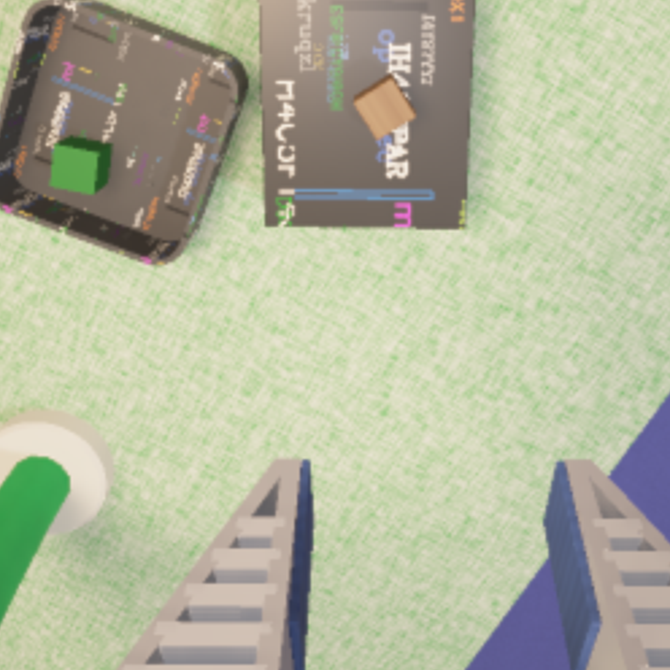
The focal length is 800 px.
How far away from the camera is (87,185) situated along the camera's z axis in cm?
47.8

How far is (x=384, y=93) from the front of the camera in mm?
394

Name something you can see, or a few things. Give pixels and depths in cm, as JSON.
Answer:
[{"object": "block", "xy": [384, 106], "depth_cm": 39.8}, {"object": "tray", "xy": [117, 109], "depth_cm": 48.2}, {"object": "box", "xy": [325, 125], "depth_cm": 42.7}]

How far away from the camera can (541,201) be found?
19.54 inches

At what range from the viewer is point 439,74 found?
411mm

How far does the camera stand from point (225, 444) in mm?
587

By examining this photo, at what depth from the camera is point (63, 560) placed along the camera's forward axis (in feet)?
2.090
